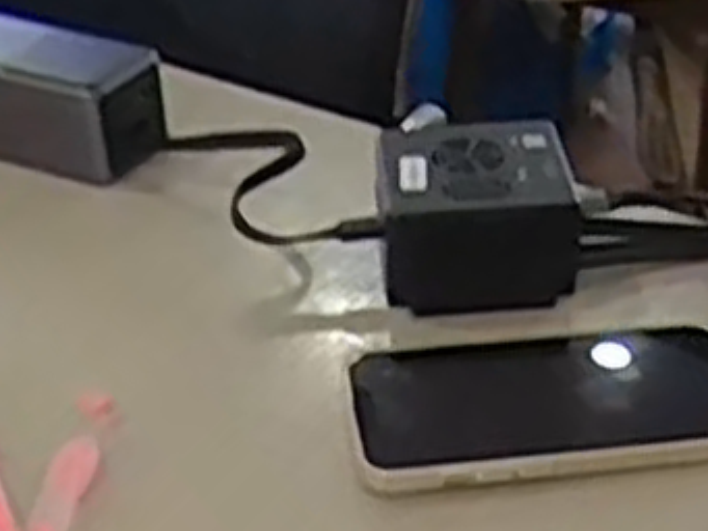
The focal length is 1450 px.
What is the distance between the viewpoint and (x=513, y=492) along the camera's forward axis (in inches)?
18.78

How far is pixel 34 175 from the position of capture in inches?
26.28

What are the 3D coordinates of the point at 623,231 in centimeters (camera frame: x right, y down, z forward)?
(11.6, -1.5, 62.3)

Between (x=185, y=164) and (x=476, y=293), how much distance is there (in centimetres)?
16.1

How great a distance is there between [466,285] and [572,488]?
0.406 feet

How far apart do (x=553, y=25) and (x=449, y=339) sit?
4.699 feet

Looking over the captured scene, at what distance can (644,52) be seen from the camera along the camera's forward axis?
1952 millimetres

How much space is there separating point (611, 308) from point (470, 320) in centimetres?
5.6

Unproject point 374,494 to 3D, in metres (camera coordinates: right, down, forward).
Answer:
(0.007, 0.077, 0.482)

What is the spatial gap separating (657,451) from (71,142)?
12.16 inches

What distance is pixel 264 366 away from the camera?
54.8 centimetres

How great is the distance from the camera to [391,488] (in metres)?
0.48

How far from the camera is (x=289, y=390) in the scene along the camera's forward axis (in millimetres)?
530

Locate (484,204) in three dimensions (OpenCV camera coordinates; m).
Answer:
(0.049, -0.023, 0.549)

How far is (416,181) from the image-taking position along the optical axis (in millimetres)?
565

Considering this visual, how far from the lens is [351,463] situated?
0.49m

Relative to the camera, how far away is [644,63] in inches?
76.98

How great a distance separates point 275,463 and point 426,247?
117 mm

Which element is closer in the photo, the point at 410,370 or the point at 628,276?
the point at 410,370
